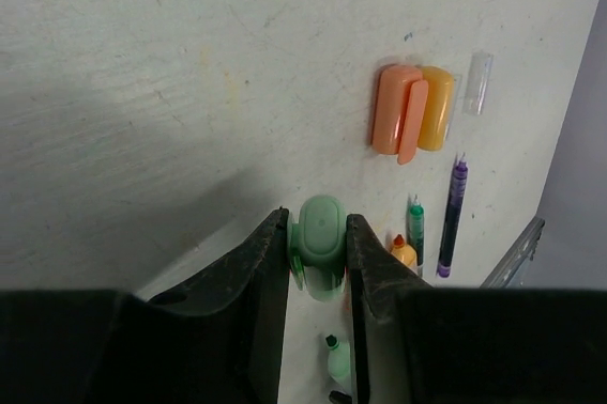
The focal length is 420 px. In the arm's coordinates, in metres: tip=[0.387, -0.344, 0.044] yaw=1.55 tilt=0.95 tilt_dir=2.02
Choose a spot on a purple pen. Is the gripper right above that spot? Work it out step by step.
Purple pen: pixel (460, 171)
Going straight down, the gripper lands at: (268, 197)
Error right in the image ~ 0.173 m
Error up in the image ~ -0.058 m (measured in the arm's xy plane; from this camera angle, the point appears above the landing spot)
Image right, in the arm's axes = (cos(yaw), sin(yaw)) = (cos(1.55), sin(1.55)) = (0.021, 1.000)
Image up, in the arm's axes = (-sin(yaw), cos(yaw)) = (-1.000, 0.021)
Move = error right * image right + error up * image up = 0.173 * (0.021, 1.000) + (-0.058) * (-1.000, 0.021) = (0.062, 0.172) m
New position = tip + move = (0.387, -0.344) + (0.062, 0.172) = (0.449, -0.172) m
Length of the move = sqrt(0.062**2 + 0.172**2) = 0.183 m
Lined up (within 0.02 m)? 0.183 >= 0.02, so no
